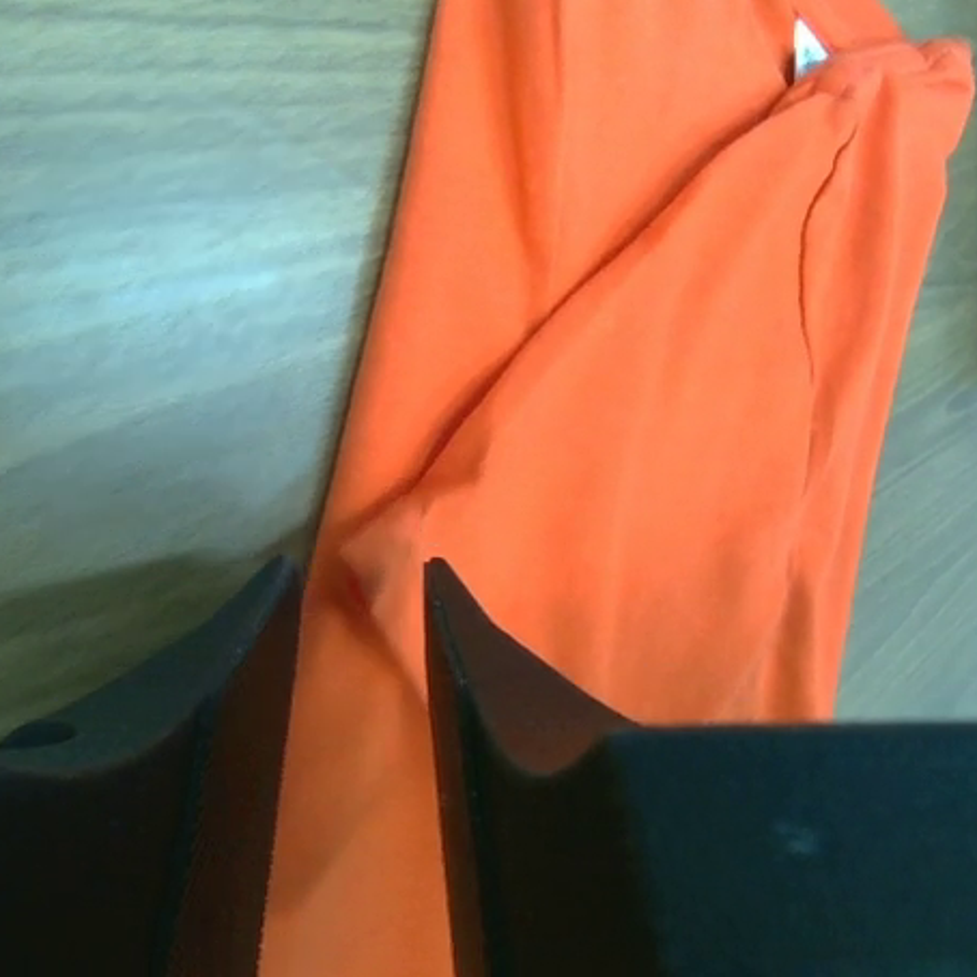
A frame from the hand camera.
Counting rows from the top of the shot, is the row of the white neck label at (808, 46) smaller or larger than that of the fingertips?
smaller
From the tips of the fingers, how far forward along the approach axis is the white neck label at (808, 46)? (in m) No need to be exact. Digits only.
0.18
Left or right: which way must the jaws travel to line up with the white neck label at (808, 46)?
right
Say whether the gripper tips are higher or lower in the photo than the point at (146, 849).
higher
